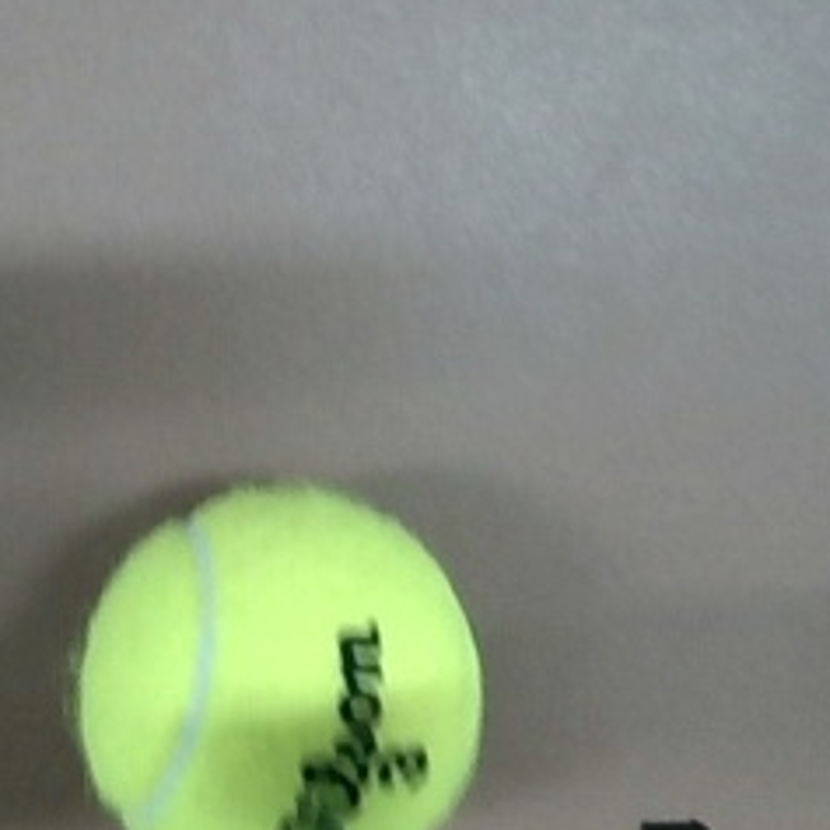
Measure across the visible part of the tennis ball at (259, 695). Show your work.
Physical span ≈ 6.2 cm
Endpoints: (78, 695), (481, 695)
Span in the image = 481 - 78 = 403 px
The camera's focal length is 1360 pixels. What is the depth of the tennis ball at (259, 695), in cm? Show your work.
Distance from the camera = focal length · physical span / span in the image = 1360 · 6.2 / 403 = 20.9 cm
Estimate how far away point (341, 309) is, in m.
0.253
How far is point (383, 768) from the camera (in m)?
0.198
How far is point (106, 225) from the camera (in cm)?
25.0
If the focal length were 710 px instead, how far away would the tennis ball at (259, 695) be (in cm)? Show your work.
Distance from the camera = focal length · physical span / span in the image = 710 · 6.2 / 403 = 10.9 cm
